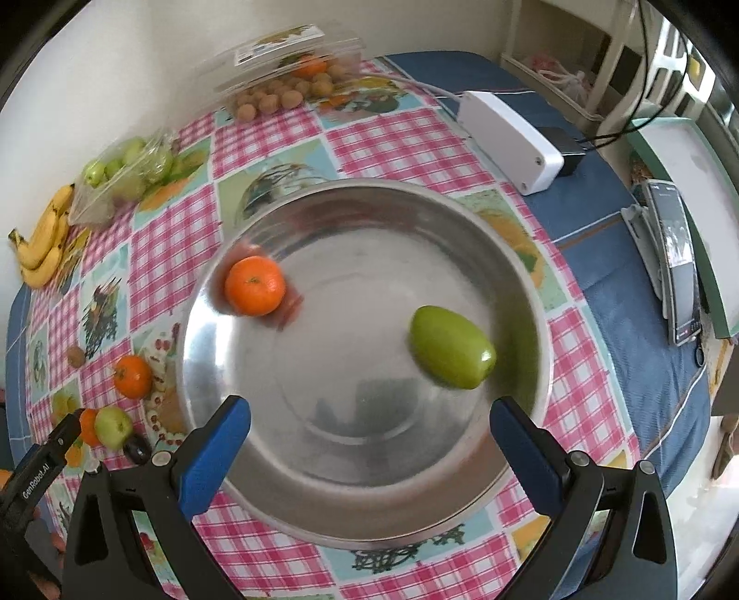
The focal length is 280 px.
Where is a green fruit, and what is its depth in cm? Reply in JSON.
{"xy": [451, 346], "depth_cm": 14.5}
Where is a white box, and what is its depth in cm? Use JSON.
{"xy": [508, 138], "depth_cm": 18.6}
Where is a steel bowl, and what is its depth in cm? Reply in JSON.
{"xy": [512, 260], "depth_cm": 15.5}
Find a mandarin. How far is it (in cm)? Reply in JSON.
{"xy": [255, 285], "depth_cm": 16.4}
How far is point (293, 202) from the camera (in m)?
0.179
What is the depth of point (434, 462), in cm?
15.5
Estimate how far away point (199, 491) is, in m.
0.060
